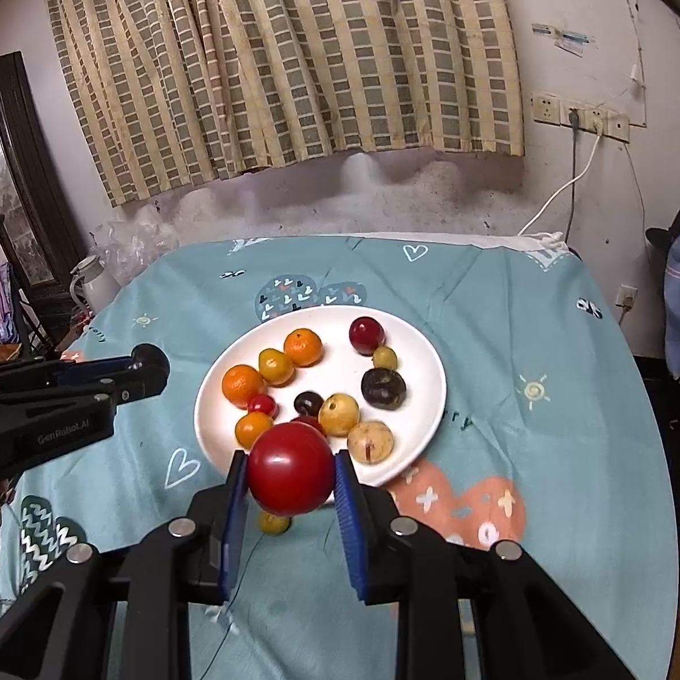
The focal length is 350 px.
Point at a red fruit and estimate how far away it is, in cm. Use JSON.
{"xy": [290, 467], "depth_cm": 10.8}
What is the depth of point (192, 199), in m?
1.17
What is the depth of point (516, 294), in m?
0.40
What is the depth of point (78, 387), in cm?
14.5
